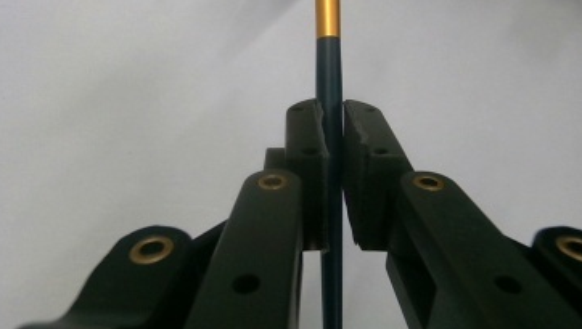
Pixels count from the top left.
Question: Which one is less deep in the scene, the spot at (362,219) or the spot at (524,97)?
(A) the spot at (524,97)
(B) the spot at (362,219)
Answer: (B) the spot at (362,219)

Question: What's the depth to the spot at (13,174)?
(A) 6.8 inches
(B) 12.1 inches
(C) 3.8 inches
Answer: (A) 6.8 inches

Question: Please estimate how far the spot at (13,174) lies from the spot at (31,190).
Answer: 0.5 inches

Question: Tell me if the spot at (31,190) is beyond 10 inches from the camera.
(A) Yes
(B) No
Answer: (B) No

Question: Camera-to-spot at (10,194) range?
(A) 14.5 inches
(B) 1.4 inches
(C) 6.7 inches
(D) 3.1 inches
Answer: (C) 6.7 inches

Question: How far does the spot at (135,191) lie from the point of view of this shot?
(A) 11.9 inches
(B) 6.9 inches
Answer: (B) 6.9 inches

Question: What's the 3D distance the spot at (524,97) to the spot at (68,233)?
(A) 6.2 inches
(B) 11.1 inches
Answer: (B) 11.1 inches

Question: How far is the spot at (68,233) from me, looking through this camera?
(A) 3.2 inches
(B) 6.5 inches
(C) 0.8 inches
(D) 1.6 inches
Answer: (B) 6.5 inches

